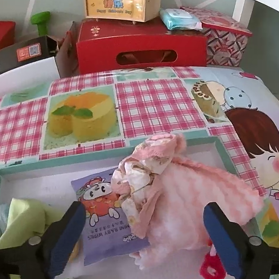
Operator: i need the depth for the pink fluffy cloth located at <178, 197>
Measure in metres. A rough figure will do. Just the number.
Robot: 0.15
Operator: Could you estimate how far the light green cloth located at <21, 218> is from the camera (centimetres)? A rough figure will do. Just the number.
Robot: 12
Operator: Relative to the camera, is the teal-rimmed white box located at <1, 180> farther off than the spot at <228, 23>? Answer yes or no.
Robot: no
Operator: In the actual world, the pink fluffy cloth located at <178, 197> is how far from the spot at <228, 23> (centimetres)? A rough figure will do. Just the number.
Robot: 59
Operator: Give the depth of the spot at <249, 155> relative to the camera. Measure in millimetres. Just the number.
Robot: 231
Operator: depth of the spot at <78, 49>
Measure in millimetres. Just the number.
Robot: 371
